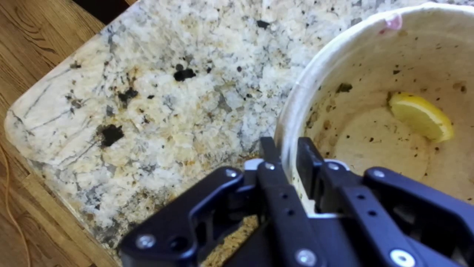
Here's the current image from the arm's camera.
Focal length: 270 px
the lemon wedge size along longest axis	5.5 cm
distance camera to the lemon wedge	20.6 cm
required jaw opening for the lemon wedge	2.5 cm
